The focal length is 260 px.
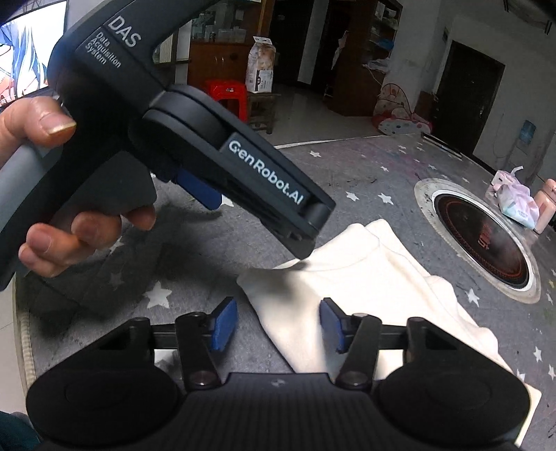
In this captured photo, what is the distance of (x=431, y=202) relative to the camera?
0.377m

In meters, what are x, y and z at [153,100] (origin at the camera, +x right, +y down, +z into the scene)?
(-0.044, -0.050, 0.075)

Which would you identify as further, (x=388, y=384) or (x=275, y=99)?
(x=275, y=99)

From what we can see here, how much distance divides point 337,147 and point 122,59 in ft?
1.463

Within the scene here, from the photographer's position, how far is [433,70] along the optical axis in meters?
2.980

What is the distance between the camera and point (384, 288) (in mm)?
188

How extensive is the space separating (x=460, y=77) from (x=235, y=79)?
3.892 metres

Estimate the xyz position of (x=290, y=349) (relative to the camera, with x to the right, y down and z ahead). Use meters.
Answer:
(0.008, 0.068, 0.150)

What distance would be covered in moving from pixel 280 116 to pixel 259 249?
9.526 ft

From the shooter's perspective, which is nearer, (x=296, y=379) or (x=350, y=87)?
(x=296, y=379)

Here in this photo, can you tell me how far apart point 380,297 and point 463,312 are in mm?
110

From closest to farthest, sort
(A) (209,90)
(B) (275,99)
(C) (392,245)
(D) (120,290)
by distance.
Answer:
(D) (120,290), (C) (392,245), (A) (209,90), (B) (275,99)

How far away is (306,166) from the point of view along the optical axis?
0.370m

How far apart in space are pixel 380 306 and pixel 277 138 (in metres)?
2.231

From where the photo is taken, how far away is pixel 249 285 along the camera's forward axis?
175mm

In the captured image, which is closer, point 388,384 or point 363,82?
point 388,384

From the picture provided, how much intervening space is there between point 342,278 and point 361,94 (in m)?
3.954

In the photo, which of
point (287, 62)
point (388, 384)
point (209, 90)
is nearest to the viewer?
point (388, 384)

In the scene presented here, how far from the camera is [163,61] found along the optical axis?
1156mm

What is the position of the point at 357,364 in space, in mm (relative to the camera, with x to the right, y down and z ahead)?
(22, 34, 62)

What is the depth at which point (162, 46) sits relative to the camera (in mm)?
1081

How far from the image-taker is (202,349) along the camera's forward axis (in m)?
0.070

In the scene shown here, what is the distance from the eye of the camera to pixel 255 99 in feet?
6.031
